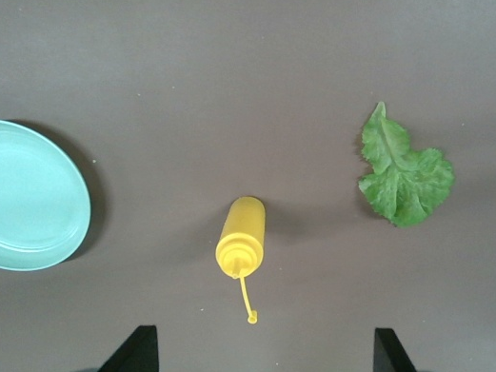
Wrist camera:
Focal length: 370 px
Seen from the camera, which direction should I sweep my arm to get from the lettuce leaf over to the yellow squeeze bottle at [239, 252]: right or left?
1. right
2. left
2.
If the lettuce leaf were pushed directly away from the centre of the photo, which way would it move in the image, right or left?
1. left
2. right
2.
